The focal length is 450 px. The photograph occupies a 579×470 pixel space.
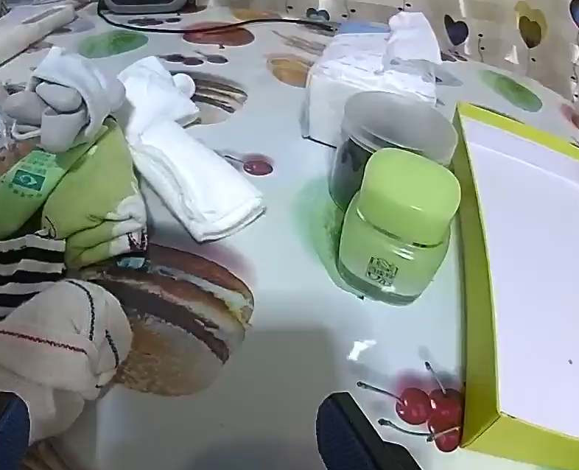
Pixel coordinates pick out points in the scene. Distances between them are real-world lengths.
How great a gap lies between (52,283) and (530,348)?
24.5cm

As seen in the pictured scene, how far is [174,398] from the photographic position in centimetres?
17.5

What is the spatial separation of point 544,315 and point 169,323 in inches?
8.52

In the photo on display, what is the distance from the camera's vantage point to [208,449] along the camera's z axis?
161mm

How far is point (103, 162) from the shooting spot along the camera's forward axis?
23.2cm

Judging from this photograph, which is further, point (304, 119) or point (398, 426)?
point (304, 119)

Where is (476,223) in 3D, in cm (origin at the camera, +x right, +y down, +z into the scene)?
(10.9, -0.9, 24.7)

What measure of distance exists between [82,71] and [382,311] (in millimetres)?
211

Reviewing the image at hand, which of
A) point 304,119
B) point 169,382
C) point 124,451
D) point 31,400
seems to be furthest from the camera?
point 304,119

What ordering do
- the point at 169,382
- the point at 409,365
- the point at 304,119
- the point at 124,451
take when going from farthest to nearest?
the point at 304,119, the point at 409,365, the point at 169,382, the point at 124,451

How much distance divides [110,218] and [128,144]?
8.1 cm

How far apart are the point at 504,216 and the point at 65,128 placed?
28.9 cm

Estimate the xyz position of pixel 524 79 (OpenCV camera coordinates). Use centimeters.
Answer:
(34.1, -21.6, 54.9)

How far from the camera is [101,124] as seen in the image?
0.778ft

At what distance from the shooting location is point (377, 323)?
0.723ft

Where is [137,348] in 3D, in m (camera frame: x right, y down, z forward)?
(-0.067, 0.050, 0.189)

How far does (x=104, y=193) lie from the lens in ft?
0.707

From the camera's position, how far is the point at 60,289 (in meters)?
0.154

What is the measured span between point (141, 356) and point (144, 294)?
3.6 cm

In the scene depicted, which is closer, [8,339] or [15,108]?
[8,339]

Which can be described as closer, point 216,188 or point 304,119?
point 216,188

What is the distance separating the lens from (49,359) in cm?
13.4

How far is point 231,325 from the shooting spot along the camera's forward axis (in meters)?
0.206
